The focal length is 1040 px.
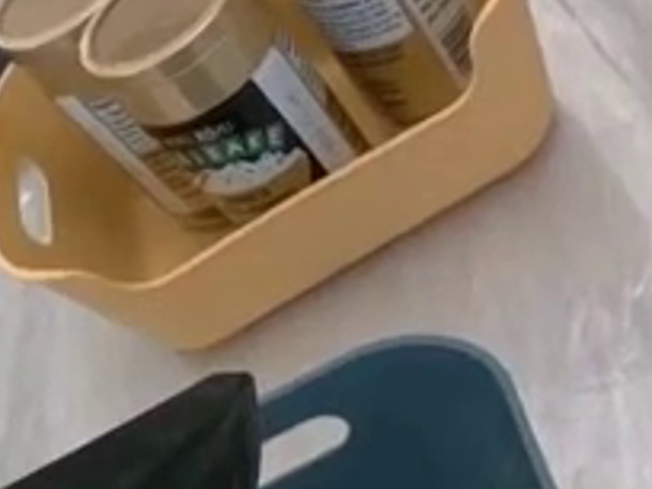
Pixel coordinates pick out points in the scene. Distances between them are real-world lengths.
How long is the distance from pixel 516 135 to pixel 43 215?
179mm

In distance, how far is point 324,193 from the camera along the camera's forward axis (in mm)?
356

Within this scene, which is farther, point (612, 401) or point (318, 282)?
point (318, 282)

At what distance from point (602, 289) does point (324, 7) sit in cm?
13.6

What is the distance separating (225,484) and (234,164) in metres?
0.27

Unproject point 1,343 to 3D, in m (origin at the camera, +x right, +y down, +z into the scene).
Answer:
(-0.138, 0.043, 0.477)

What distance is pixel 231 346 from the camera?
40.5cm

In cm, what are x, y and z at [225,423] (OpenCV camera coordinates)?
(-0.9, 1.6, 9.7)

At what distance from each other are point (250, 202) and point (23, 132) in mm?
113

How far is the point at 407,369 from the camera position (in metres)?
0.26

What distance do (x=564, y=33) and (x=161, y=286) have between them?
0.623 feet

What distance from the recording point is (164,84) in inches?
13.20

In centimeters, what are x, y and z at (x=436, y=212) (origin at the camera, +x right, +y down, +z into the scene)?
(4.2, -1.2, 38.2)

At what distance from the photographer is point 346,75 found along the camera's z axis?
0.43 metres

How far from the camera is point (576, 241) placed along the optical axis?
35.3 centimetres

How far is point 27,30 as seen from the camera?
38.2 centimetres

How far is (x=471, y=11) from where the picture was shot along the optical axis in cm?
37.8

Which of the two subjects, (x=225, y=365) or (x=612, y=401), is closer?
(x=612, y=401)

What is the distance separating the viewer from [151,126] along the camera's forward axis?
1.158 feet

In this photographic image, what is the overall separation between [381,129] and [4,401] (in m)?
0.19
